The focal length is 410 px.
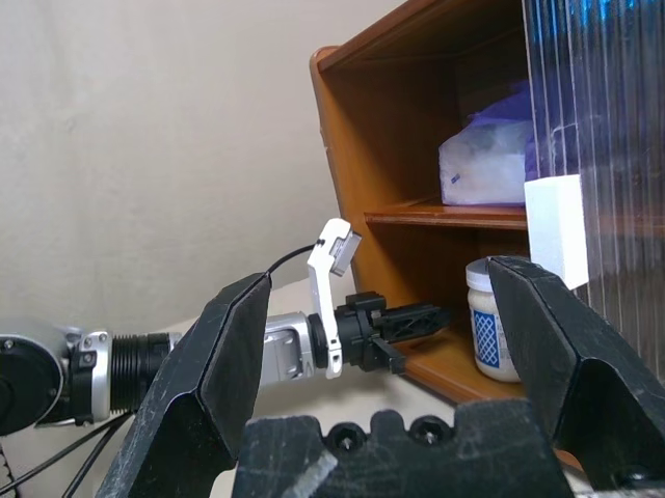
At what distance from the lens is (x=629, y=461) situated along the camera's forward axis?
6.0cm

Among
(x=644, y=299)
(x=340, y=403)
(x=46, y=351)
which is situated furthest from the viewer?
(x=340, y=403)

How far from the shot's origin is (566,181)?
19.2 cm

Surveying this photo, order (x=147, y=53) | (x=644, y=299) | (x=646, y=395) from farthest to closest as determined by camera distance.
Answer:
1. (x=147, y=53)
2. (x=644, y=299)
3. (x=646, y=395)

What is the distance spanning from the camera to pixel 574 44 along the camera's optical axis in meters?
0.185

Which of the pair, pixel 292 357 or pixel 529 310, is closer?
pixel 529 310

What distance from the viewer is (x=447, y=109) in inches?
17.45

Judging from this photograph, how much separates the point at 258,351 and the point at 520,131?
0.790 feet

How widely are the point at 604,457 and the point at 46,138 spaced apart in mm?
935

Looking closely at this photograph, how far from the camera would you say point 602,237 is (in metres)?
0.189

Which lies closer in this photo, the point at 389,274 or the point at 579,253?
the point at 579,253

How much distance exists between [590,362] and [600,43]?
0.174 metres

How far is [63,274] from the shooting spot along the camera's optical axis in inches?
31.35

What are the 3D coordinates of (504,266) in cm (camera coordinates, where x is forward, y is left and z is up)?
(9.8, -4.2, -0.4)

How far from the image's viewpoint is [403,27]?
0.282 meters

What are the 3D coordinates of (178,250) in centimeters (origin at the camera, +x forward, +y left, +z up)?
(90.9, 33.3, -0.5)

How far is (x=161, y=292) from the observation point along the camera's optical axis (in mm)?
898

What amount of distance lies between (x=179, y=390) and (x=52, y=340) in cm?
24.9

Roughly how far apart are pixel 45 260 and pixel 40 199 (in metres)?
0.117

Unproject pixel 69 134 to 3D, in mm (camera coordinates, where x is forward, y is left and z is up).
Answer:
(780, 498, 219)

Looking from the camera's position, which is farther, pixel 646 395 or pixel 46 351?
pixel 46 351

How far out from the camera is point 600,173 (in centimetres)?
18.7

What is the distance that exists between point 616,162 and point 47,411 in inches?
13.36
